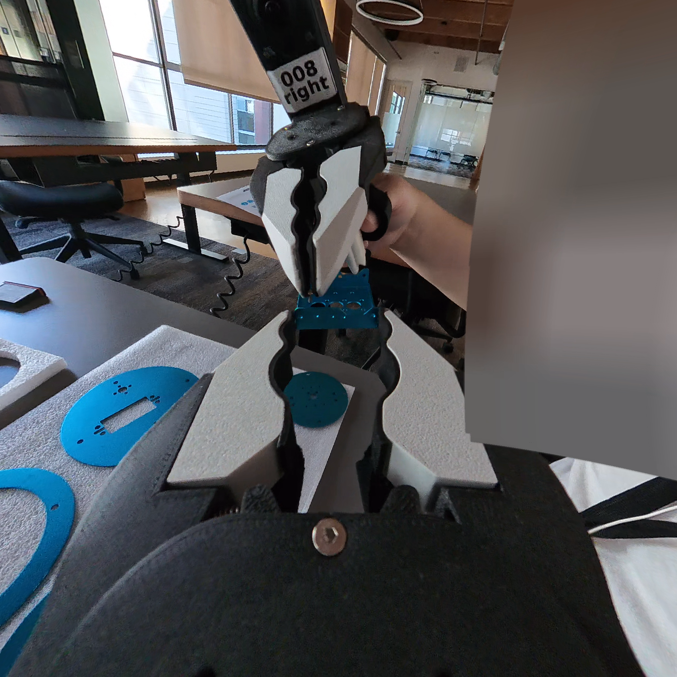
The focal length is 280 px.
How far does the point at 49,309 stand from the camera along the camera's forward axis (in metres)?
0.392

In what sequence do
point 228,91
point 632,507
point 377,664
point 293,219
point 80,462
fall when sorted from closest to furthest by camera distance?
1. point 377,664
2. point 293,219
3. point 632,507
4. point 80,462
5. point 228,91

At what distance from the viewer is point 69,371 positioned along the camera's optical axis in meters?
0.314

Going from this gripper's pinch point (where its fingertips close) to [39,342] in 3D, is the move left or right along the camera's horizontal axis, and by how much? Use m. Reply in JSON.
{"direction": "left", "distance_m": 0.357}

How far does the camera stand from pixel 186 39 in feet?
11.137

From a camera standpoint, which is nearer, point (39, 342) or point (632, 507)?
point (632, 507)

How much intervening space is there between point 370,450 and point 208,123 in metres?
5.563

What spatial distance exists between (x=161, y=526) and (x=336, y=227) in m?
0.131

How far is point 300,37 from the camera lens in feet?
0.548

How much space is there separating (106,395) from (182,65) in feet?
15.885

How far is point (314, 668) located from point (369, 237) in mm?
192

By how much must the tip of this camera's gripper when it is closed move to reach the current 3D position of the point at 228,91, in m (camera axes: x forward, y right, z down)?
(4.003, -1.612, -3.604)

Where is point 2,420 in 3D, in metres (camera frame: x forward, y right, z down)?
(0.259, -0.307, 0.075)

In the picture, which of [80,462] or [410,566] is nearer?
[410,566]

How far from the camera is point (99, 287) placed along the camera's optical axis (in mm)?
451

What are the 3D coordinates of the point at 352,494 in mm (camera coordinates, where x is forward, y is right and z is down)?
(248, 12, 136)

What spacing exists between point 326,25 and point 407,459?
0.242m

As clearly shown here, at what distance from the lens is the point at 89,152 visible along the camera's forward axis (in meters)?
1.079

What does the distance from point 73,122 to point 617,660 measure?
2.310m

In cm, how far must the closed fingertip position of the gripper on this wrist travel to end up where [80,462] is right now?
25.8

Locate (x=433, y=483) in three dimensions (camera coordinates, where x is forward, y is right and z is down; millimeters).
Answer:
(63, 21, 32)

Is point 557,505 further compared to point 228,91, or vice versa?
point 228,91

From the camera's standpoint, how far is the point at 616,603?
183mm

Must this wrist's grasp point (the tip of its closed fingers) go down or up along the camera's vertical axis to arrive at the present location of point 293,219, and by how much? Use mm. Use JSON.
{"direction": "up", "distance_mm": 49}

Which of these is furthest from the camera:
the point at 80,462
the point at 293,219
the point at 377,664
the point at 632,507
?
the point at 80,462

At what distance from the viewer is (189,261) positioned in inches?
82.60

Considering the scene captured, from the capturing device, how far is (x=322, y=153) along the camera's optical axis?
18.5 cm
